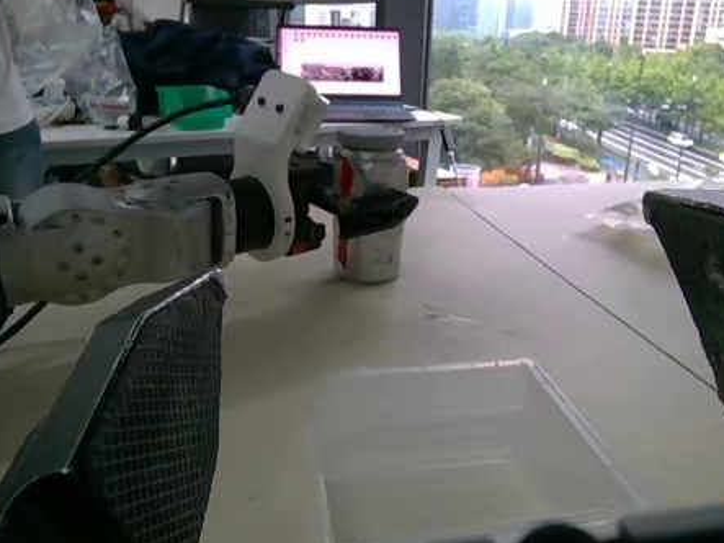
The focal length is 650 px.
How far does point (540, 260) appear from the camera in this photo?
0.56 meters

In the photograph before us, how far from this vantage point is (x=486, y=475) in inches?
11.29

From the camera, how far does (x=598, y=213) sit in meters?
0.68

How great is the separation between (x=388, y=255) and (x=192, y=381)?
40.3cm

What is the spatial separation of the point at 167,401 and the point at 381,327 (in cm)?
34.4

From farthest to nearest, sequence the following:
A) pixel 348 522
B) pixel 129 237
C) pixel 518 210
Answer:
1. pixel 518 210
2. pixel 129 237
3. pixel 348 522

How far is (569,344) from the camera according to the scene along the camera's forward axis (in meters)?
0.41

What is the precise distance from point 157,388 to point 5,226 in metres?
0.30

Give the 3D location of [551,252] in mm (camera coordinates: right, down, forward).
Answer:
(169, -17, 570)

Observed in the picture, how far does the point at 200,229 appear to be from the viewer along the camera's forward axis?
1.219 feet

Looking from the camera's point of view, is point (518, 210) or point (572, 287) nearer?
point (572, 287)

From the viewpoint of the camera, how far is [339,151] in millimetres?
480

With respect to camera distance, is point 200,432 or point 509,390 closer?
point 200,432

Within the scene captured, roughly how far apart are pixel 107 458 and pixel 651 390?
34.8 cm

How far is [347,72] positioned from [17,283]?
55.06 inches

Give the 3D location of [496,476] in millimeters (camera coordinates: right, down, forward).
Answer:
(59, 90, 287)

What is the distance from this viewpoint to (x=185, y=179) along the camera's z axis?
38.5cm

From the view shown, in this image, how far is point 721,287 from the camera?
0.262ft

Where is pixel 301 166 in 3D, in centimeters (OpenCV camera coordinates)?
(-4.1, -7.3, 43.9)

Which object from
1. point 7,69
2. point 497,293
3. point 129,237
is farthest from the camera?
point 7,69

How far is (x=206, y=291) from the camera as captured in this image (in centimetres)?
9.8

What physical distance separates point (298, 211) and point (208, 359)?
35.0cm

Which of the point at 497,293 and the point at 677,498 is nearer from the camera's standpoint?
the point at 677,498
